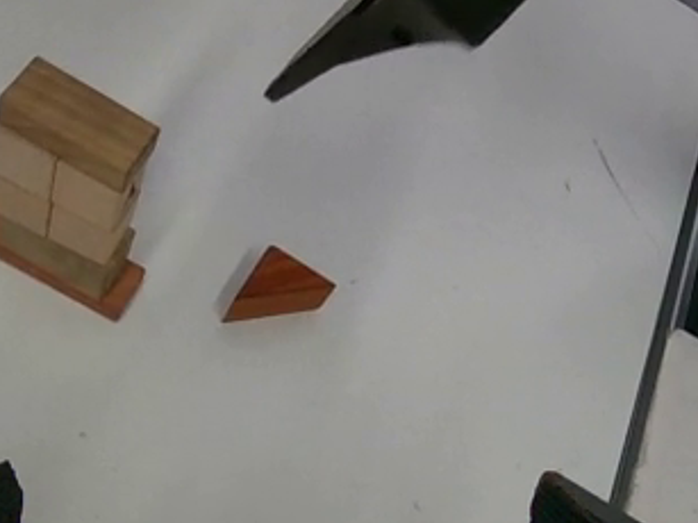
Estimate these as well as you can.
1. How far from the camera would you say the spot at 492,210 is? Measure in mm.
It's 601 mm away.
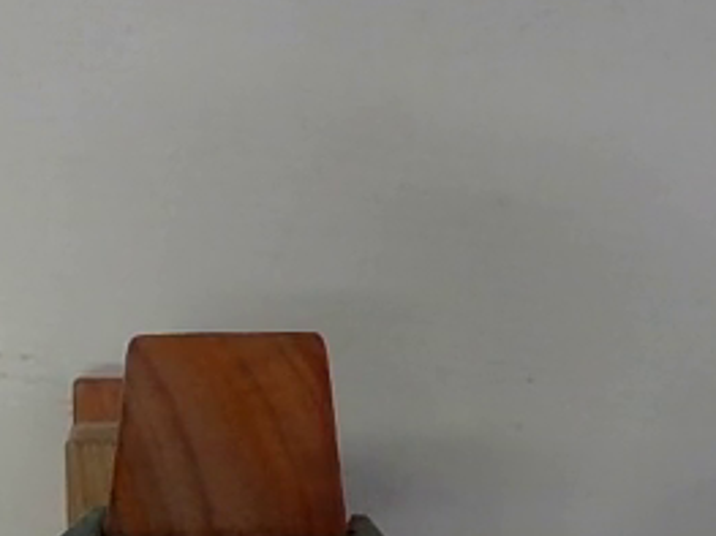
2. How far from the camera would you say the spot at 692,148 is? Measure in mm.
It's 370 mm away.
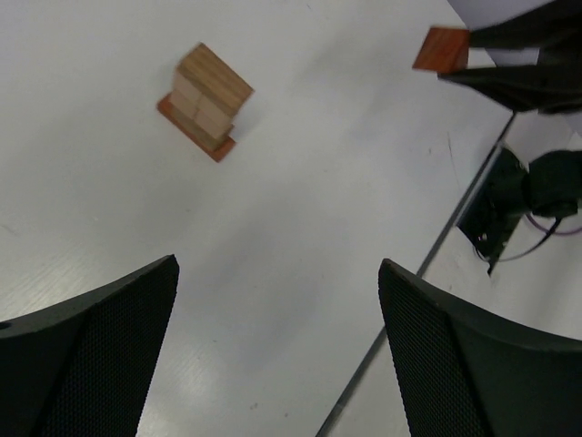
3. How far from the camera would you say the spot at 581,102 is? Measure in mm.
It's 244 mm away.
